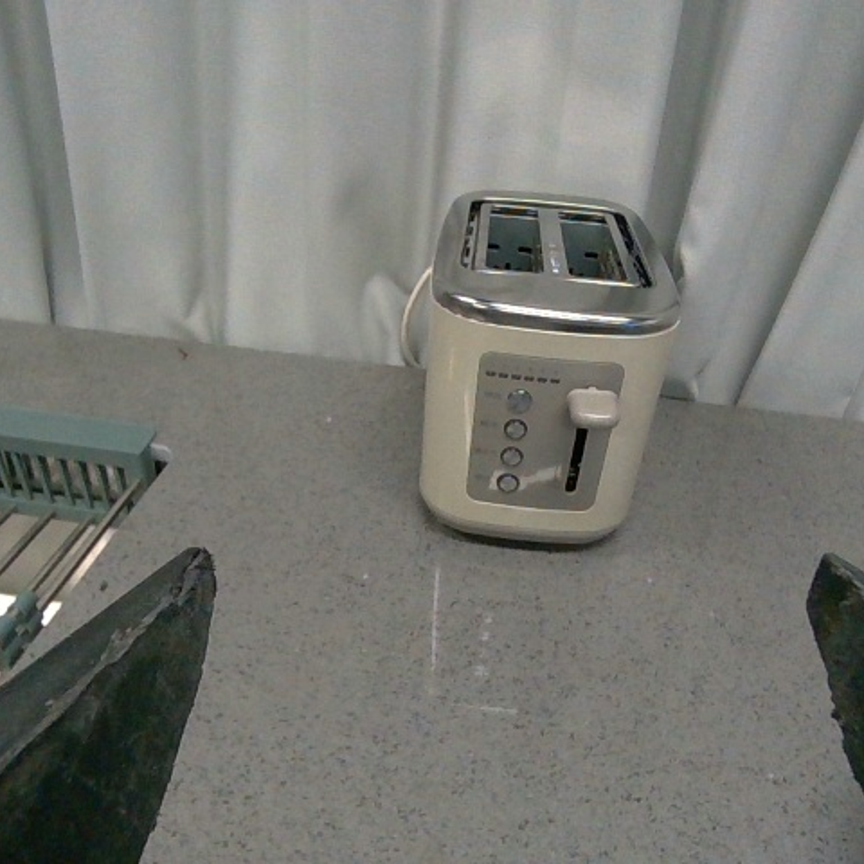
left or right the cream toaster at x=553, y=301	right
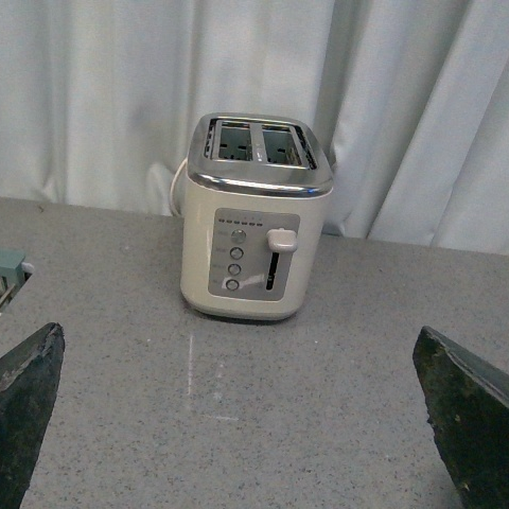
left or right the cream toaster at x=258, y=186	right
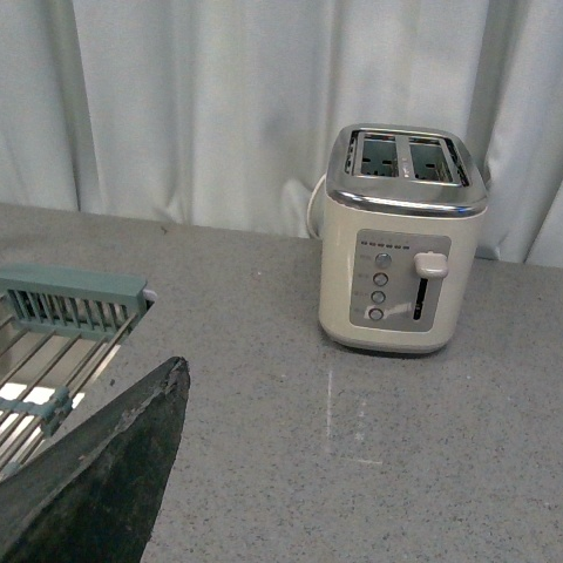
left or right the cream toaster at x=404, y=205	right
